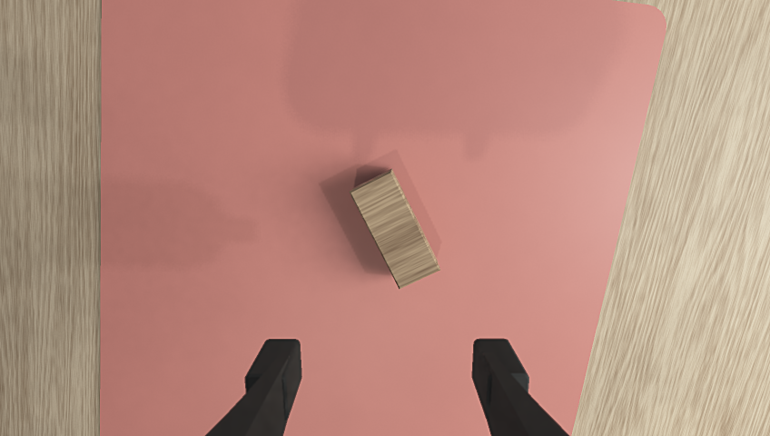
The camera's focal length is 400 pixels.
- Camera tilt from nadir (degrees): 10 degrees
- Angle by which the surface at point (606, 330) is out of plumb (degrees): 90 degrees
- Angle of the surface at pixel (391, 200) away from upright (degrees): 90 degrees
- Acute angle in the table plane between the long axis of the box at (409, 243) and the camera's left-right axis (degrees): 63 degrees
